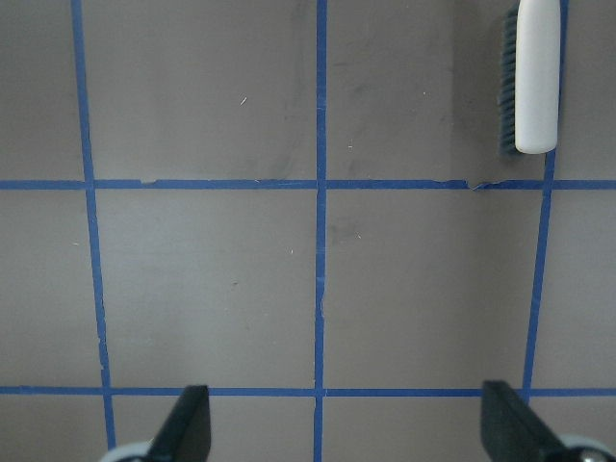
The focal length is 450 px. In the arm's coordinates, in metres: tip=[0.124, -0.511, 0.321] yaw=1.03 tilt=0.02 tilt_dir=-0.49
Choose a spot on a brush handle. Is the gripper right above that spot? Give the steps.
Brush handle: pixel (537, 33)
Spot straight below the gripper: (323, 249)
Gap right in the picture ≈ 0.185 m
Gap up in the picture ≈ 0.197 m
Picture right, in the arm's axes = (cos(yaw), sin(yaw)) = (cos(1.03), sin(1.03)) = (0.515, 0.857)
Picture up, in the arm's axes = (-sin(yaw), cos(yaw)) = (-0.857, 0.515)
Move = gap right · picture right + gap up · picture up = 0.185 · (0.515, 0.857) + 0.197 · (-0.857, 0.515) = (-0.074, 0.260) m
Target = tip + move = (0.124, -0.511) + (-0.074, 0.260) = (0.050, -0.251) m
Length of the move = √((-0.074)² + 0.260²) = 0.270 m
Lined up (within 0.02 m)? 0.270 ≥ 0.02, so no
